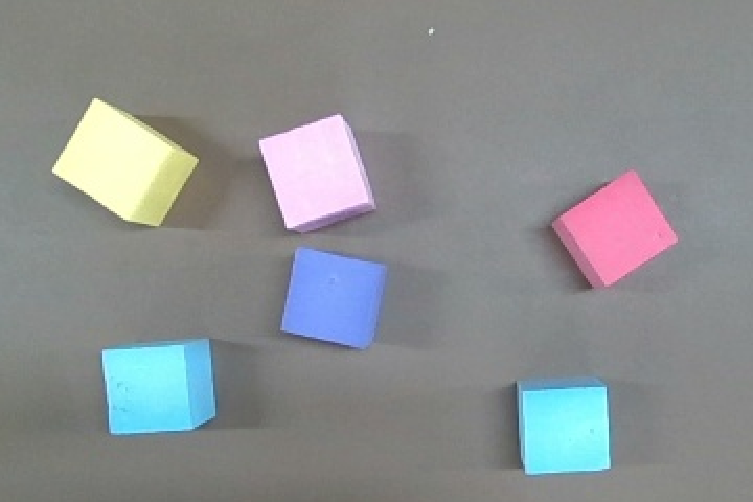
the light blue block at (561, 413) width estimate ... 6.1 centimetres
3D distance between the light blue cube at (162, 383) and the light blue block at (561, 413) ... 28.0 centimetres
straight-line distance the yellow cube at (120, 162) to the pink block at (318, 178) ... 13.7 centimetres
the light blue cube at (162, 383) real width ... 7.2 centimetres
